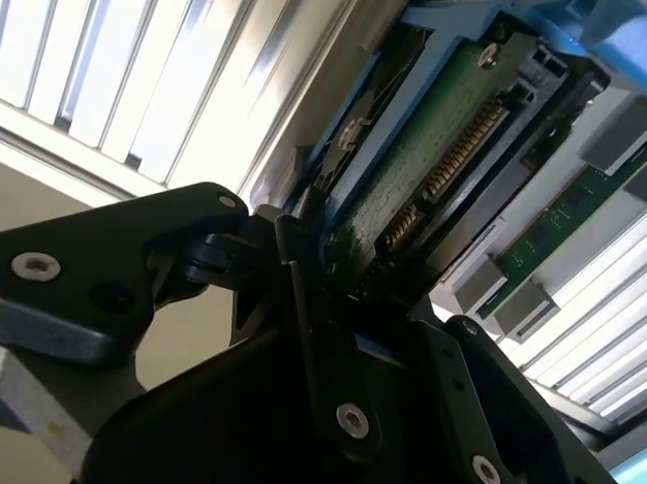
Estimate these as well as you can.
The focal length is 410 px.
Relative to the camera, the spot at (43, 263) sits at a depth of 2.6 inches.
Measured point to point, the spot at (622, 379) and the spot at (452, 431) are 13.6 inches apart.
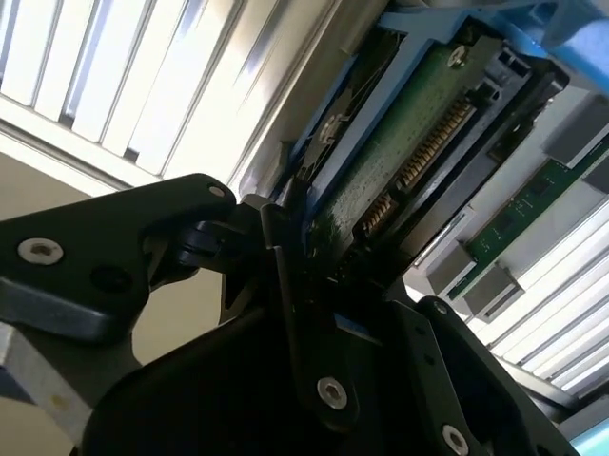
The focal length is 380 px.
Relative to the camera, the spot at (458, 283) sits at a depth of 9.9 inches.
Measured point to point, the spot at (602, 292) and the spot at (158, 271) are 13.1 inches apart.
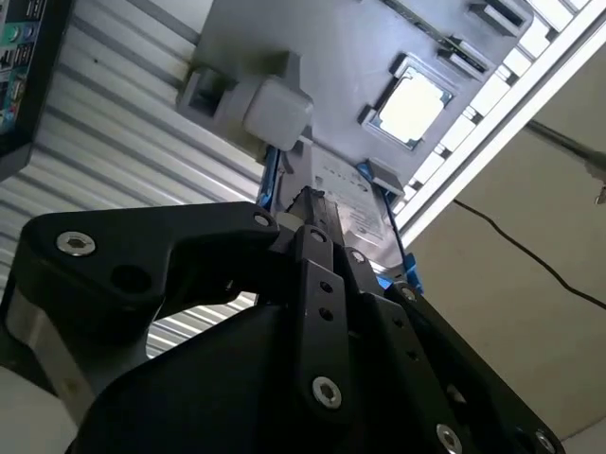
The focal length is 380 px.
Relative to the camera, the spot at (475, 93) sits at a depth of 12.0 inches.
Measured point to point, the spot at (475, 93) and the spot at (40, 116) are 14.8 inches apart.
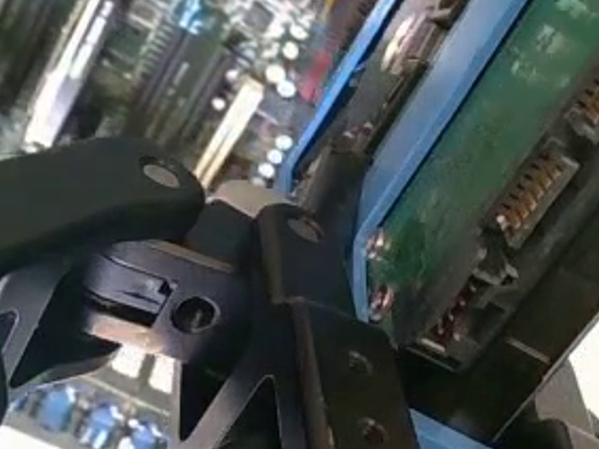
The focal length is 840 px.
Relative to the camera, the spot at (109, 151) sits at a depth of 4.4 inches.
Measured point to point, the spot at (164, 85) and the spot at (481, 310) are 13.8 inches apart.
